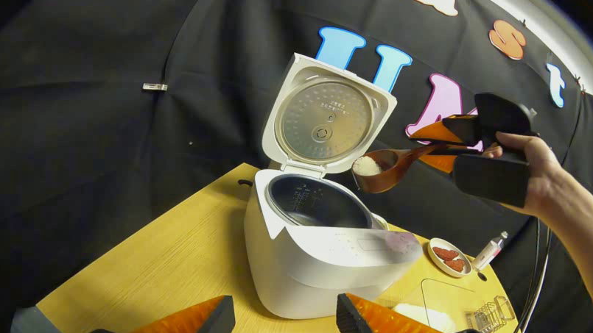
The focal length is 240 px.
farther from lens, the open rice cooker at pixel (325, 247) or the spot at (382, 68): The spot at (382, 68).
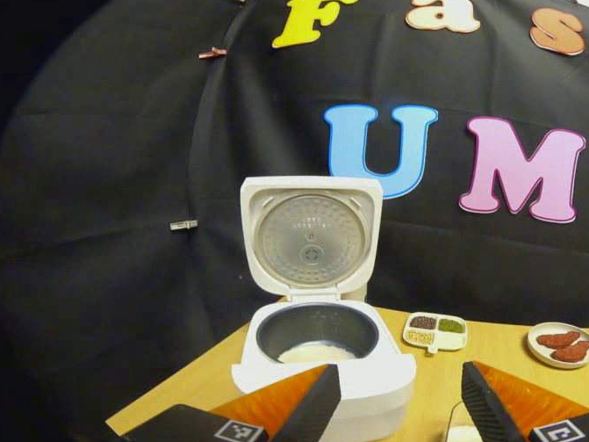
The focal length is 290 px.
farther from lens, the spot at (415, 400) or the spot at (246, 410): The spot at (415, 400).
